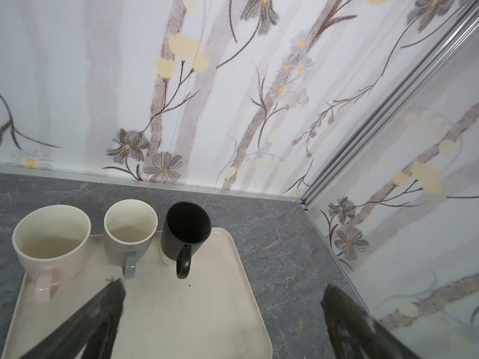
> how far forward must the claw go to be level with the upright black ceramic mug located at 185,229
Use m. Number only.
0.258
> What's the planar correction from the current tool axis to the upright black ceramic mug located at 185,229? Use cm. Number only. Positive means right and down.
-7.3, 18.6
